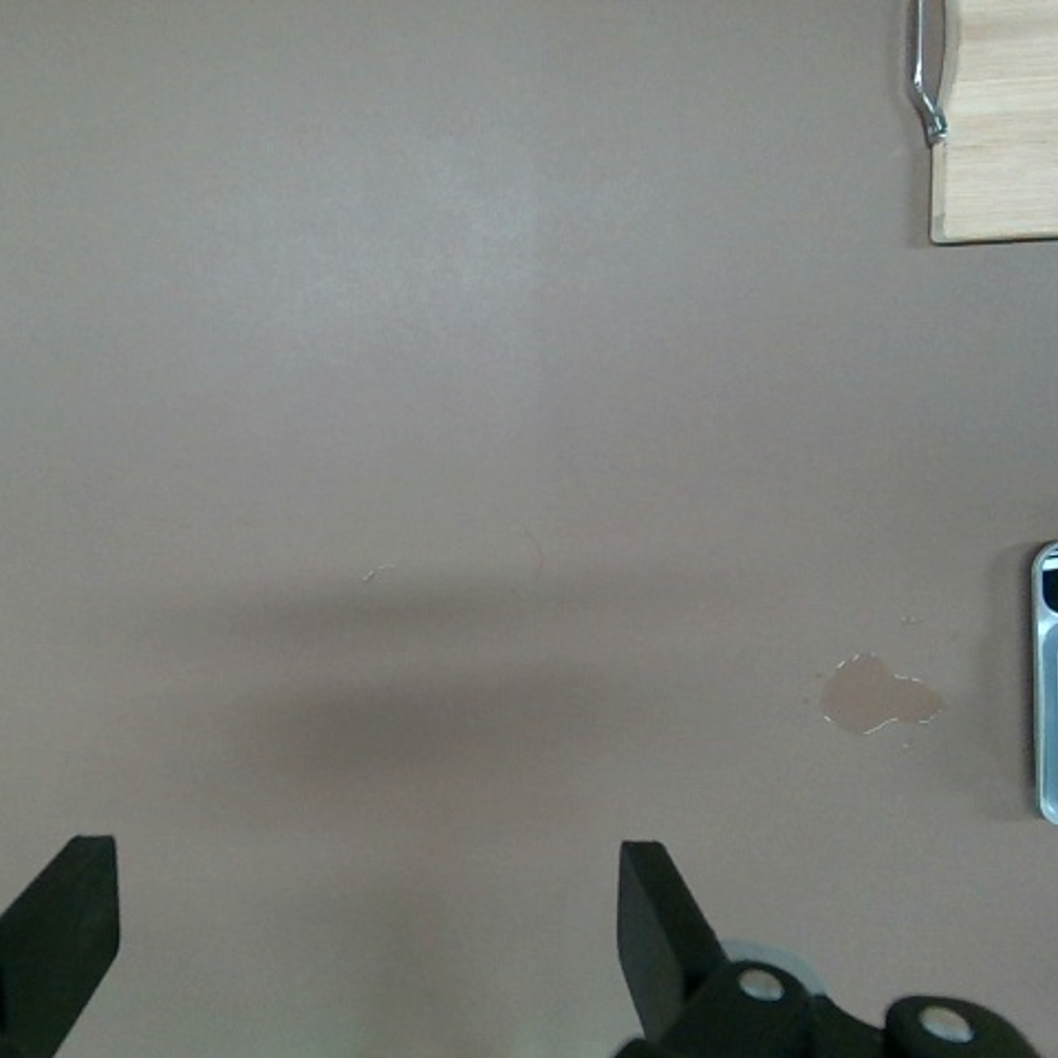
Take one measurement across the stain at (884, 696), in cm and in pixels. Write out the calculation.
Physical span ≈ 4.5 cm
Edges: (865, 732), (896, 676)
Span in pixels = sqrt((896 - 865)^2 + (732 - 676)^2) = 64 px
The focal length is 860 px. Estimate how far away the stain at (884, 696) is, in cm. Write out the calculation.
Depth = focal length * physical span / span in pixels = 860 * 4.5 / 64 = 60.5 cm
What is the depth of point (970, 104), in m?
0.530
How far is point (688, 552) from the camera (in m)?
0.583
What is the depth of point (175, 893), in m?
0.627
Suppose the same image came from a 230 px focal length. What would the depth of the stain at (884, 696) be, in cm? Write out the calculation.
Depth = focal length * physical span / span in pixels = 230 * 4.5 / 64 = 16.2 cm
